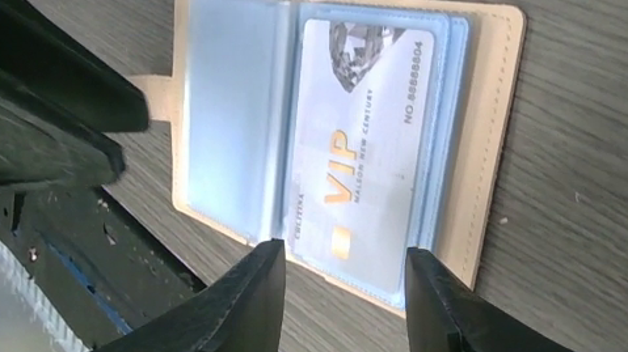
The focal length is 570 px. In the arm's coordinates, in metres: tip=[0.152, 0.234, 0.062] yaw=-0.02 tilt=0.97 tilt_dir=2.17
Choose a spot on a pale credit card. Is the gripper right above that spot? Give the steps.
Pale credit card: pixel (365, 67)
Spot straight below the gripper: (423, 232)
Gap right in the picture ≈ -0.022 m
Gap up in the picture ≈ 0.052 m
Picture right, in the arm's axes = (cos(yaw), sin(yaw)) = (cos(-0.02), sin(-0.02)) = (1.000, -0.020)
Picture up, in the arm's axes = (-sin(yaw), cos(yaw)) = (0.020, 1.000)
Move = gap right · picture right + gap up · picture up = -0.022 · (1.000, -0.020) + 0.052 · (0.020, 1.000) = (-0.021, 0.052) m
New position = tip + move = (0.152, 0.234) + (-0.021, 0.052) = (0.131, 0.286) m
Distance to move = √((-0.021)² + 0.052²) = 0.056 m
Lined up (within 0.02 m)? 0.056 ≥ 0.02, so no
